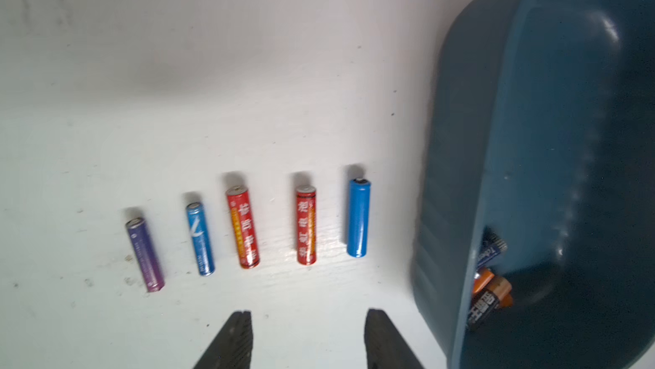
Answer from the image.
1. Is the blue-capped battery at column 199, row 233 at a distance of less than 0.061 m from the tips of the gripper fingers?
No.
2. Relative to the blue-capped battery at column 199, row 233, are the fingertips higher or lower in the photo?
In the photo, the fingertips appear lower than the blue-capped battery at column 199, row 233.
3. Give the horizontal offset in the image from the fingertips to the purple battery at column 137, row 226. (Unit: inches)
3.9 in left, roughly.
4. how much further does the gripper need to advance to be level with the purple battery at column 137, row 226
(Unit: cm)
6.5 cm.
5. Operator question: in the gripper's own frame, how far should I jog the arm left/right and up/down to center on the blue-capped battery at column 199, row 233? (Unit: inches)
Move 2.6 in left and 0.8 in down.
